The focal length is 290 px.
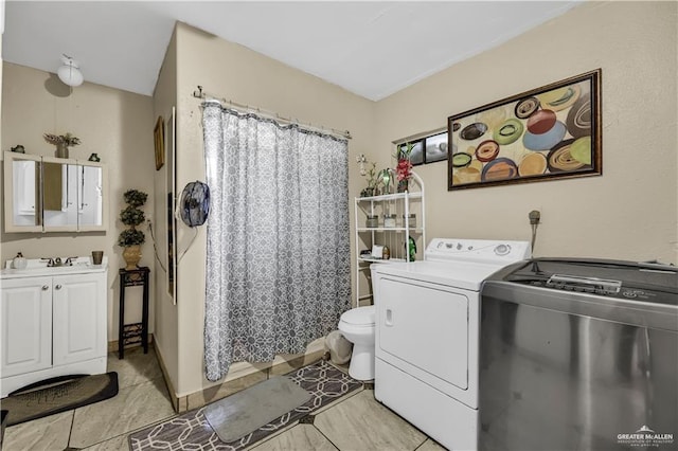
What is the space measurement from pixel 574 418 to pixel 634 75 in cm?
185

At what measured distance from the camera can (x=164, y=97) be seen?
235 centimetres

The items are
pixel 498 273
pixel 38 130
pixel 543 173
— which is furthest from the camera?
pixel 38 130

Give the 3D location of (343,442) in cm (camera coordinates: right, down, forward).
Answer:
(3, 123, 165)

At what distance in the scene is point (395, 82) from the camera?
2779 millimetres

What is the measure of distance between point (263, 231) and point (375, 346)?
3.86 ft

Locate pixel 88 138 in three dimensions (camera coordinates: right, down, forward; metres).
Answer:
(-2.34, -0.81, 2.71)

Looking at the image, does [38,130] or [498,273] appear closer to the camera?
[498,273]

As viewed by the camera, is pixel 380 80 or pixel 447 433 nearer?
pixel 447 433

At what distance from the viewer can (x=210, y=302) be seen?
6.39 feet

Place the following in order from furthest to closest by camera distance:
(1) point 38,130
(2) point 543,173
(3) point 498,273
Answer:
(1) point 38,130 → (2) point 543,173 → (3) point 498,273

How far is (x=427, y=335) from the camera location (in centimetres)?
167

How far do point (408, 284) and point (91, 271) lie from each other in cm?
247

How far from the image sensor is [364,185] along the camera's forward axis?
3025 millimetres

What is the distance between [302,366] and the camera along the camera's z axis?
8.13 feet

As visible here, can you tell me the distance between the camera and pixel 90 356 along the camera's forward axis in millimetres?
2305

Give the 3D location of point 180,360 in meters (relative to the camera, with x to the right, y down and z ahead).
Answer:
(-1.04, 0.88, 1.91)

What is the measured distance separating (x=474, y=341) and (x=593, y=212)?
115cm

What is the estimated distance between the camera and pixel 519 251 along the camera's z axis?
192cm

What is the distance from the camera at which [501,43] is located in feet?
7.09

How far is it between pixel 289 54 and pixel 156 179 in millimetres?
1772

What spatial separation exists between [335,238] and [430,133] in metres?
1.30

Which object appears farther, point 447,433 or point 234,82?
point 234,82
